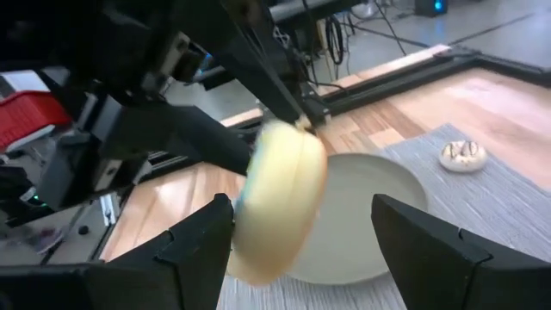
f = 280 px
Is the gripper's horizontal pixel coordinate larger or smaller than the donut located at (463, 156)'s, when x is measured from the left edge of the camera image?
Smaller
If something struck the donut on its right as seen in the photo, would the donut move toward the edge or the middle of the frame?
The middle
